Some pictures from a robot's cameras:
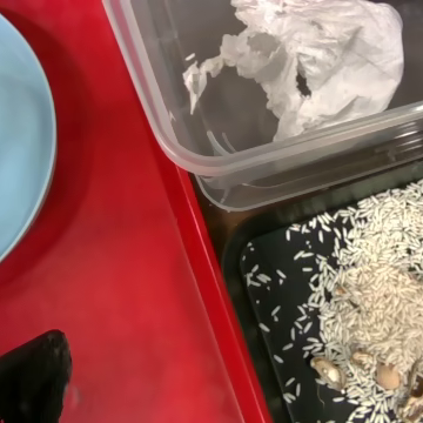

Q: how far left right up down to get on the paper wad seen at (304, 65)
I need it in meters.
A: 0.024 meters to the right and 0.059 meters up in the tool frame.
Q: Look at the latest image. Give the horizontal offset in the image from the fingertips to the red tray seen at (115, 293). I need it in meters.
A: That's 0.077 meters to the left.
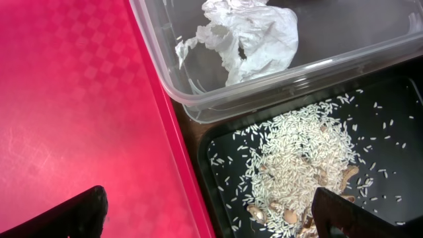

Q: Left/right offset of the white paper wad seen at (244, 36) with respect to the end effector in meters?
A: It comes to 0.029 meters to the right.
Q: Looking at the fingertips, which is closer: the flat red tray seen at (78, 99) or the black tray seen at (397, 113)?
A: The flat red tray is closer.
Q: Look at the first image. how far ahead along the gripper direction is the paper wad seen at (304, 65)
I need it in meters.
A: Roughly 0.122 meters ahead of the tips.
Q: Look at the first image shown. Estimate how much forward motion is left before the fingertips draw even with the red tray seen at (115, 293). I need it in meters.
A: Approximately 0.102 meters.
